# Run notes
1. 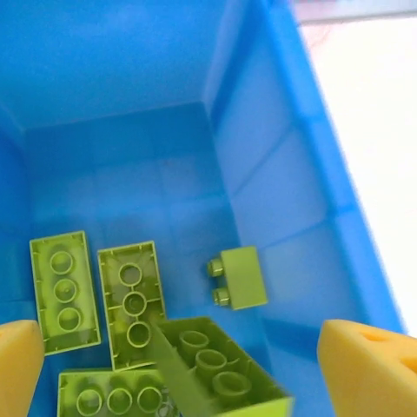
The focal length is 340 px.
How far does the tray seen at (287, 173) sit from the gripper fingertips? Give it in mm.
82 mm
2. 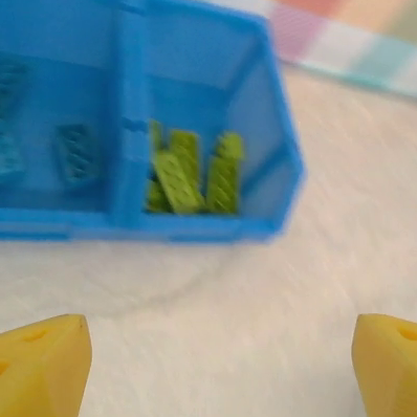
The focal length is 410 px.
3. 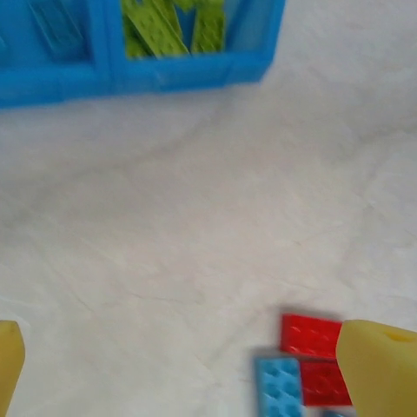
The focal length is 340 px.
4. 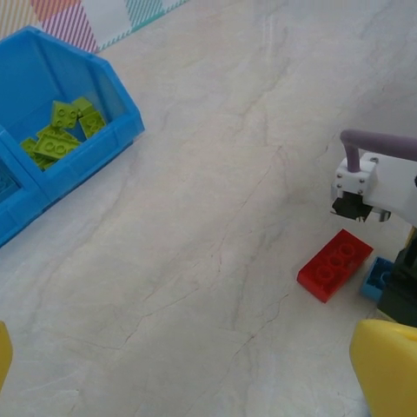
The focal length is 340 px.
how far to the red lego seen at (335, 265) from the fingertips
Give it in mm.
259 mm
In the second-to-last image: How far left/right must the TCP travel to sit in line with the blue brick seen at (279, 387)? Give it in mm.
80 mm right
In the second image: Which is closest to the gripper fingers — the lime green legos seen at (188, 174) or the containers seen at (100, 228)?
the containers
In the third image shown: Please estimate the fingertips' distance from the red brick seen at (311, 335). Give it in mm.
235 mm
